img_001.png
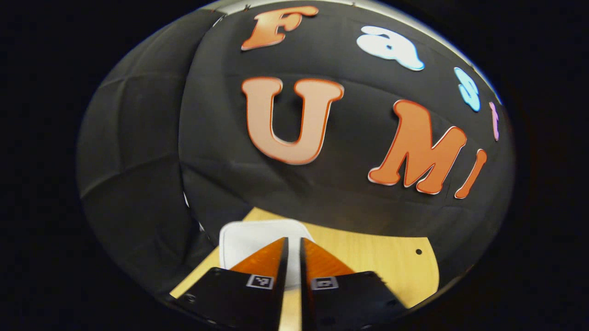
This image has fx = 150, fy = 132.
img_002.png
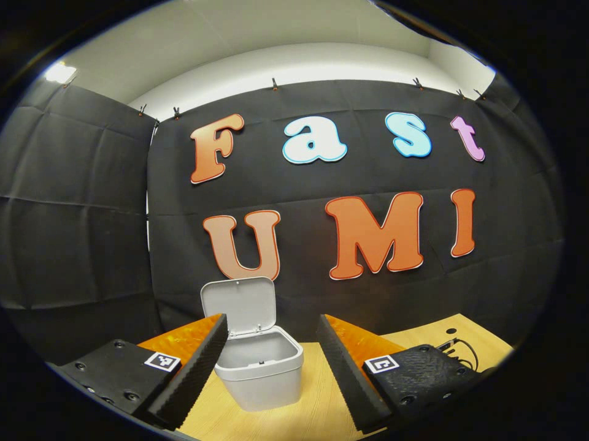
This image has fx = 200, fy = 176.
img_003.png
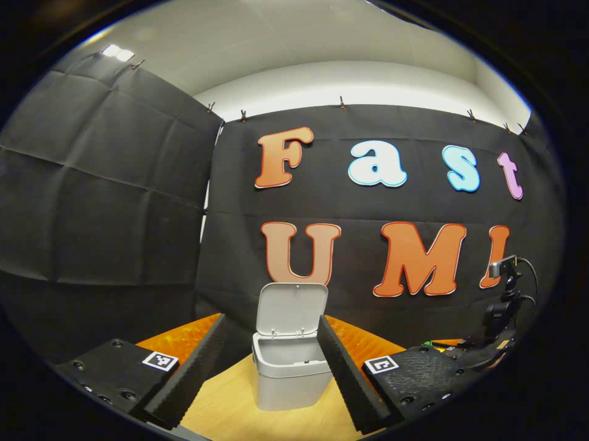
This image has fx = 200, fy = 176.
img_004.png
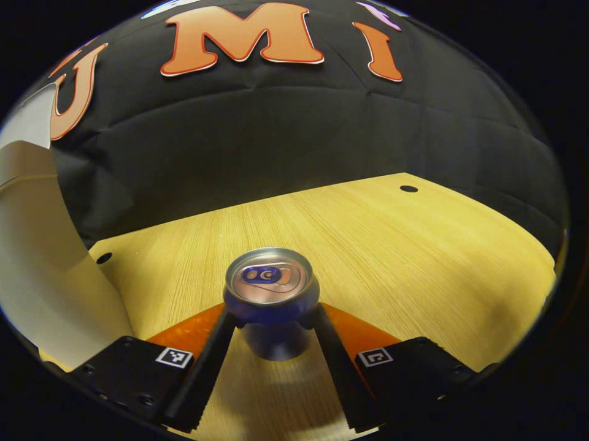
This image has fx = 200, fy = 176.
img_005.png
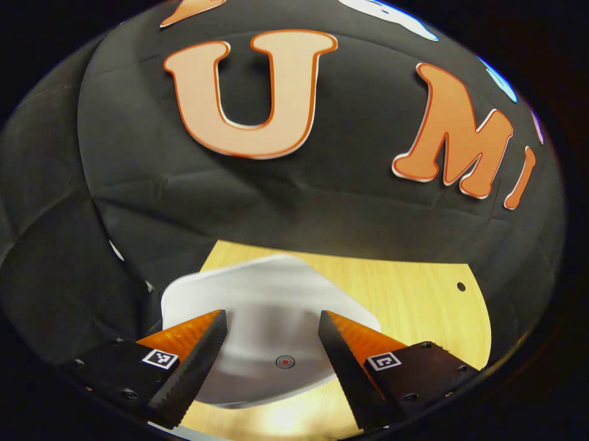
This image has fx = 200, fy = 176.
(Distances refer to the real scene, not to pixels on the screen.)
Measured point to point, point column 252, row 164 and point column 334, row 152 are one hundred sixty-eight millimetres apart.
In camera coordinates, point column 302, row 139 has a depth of three hundred thirty-three millimetres.
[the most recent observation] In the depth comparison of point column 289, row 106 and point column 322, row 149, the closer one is point column 289, row 106.
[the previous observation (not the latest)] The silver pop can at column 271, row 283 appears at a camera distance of one hundred fifteen millimetres.
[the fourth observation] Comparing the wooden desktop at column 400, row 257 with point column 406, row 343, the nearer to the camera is point column 406, row 343.
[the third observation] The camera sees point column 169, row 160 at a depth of six hundred ninety-three millimetres.
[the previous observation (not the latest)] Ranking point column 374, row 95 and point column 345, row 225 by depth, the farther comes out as point column 374, row 95.
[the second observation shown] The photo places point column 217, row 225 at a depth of seven hundred forty-nine millimetres.
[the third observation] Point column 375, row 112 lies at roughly eight hundred seventeen millimetres from the camera.
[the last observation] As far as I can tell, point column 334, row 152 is three hundred fifty-two millimetres from the camera.
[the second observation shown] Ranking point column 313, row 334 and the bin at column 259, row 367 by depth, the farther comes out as point column 313, row 334.
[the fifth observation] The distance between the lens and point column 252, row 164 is three hundred eighty-six millimetres.
